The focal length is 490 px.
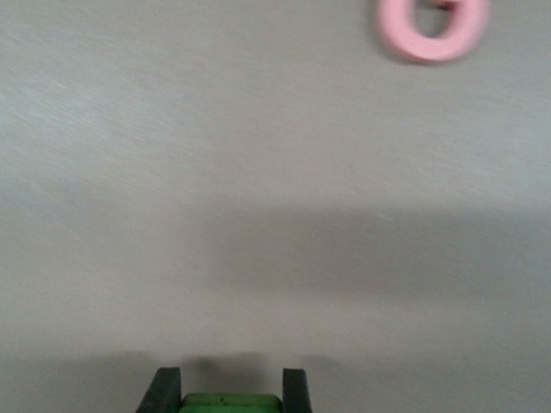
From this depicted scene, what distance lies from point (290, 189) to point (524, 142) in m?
0.084

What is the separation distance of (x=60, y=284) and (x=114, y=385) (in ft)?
0.136

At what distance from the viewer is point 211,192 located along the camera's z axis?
0.171m

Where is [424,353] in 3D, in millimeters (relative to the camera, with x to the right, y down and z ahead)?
(54, 54, 177)

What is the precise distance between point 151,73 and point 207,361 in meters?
0.103

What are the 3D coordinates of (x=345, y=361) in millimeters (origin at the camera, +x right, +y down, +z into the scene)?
(25, 56, 176)

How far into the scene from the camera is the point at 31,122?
0.167 m

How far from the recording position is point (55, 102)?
167 millimetres

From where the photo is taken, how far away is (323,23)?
0.170m

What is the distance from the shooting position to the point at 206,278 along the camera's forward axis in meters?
0.172

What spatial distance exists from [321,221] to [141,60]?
0.272 ft

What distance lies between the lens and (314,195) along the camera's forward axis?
0.173 m

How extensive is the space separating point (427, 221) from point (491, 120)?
0.042 m

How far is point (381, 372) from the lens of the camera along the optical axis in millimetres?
177

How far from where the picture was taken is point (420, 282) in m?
0.176

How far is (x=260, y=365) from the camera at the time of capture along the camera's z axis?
0.175 metres

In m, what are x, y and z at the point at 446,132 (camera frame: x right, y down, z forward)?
(0.059, -0.025, 0.174)

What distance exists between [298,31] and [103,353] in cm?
13.2
